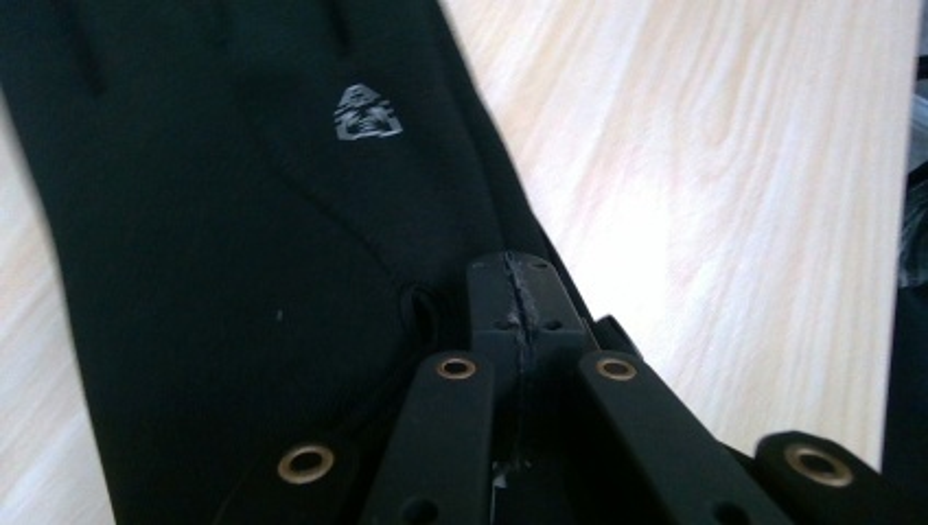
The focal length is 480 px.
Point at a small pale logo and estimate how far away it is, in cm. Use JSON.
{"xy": [366, 112], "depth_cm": 11.9}
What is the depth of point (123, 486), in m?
0.080
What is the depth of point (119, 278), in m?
0.090
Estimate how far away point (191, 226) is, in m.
0.095
